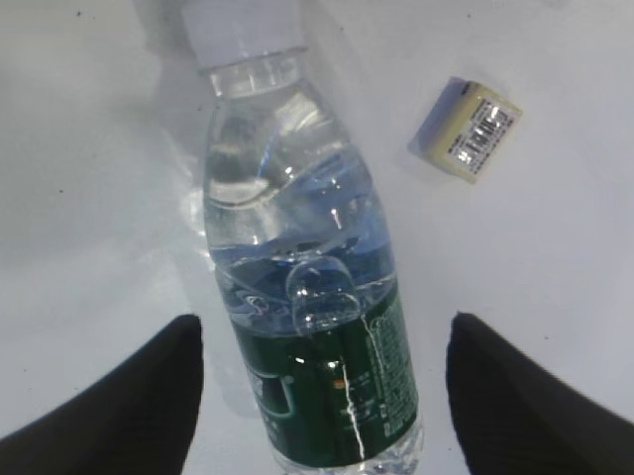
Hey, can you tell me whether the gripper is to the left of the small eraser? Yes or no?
yes
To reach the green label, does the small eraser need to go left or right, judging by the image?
left
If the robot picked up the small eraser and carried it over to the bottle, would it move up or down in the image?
down
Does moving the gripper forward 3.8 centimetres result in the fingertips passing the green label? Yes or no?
yes
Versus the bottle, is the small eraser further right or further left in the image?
right
